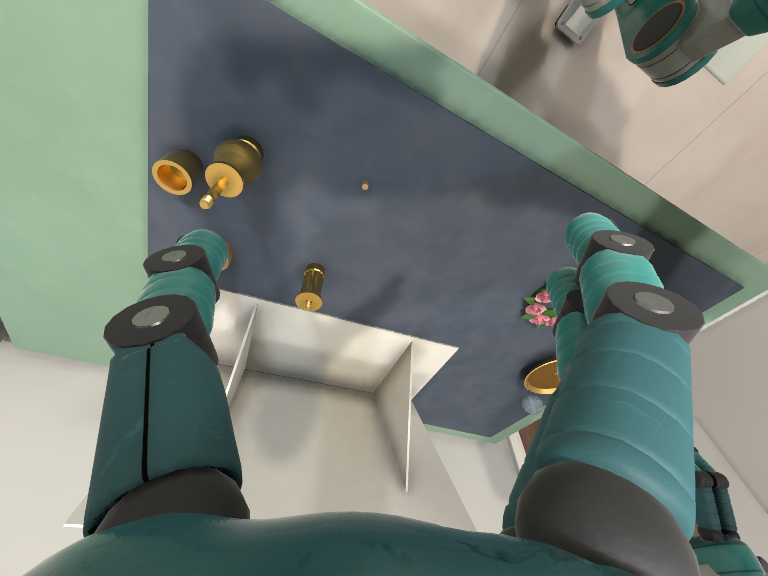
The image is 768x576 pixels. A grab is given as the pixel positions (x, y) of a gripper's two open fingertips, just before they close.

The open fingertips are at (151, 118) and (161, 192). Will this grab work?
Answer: No

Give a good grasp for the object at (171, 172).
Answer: [[158, 142], [209, 188]]

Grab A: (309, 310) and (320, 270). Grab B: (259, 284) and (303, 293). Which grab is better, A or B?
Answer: A

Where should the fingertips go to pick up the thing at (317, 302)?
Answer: [[289, 286], [332, 295]]

